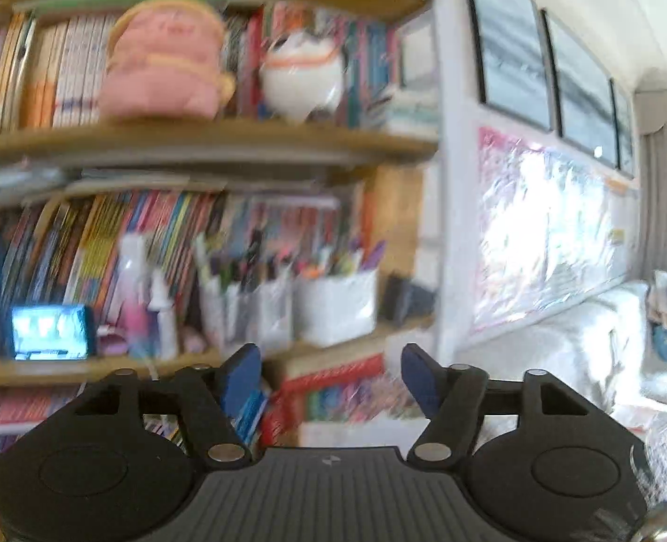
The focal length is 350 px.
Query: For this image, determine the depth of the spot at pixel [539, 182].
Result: The camera is 44.7 in from the spot at pixel [539, 182].
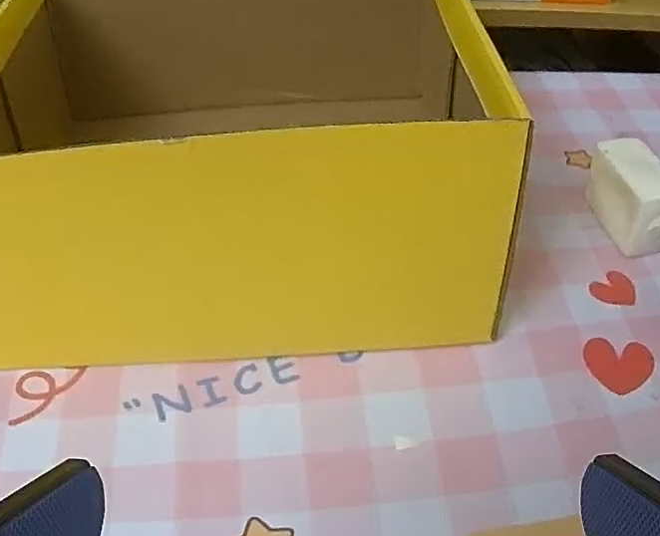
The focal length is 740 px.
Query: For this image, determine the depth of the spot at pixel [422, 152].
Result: The camera is 10.1 in from the spot at pixel [422, 152].
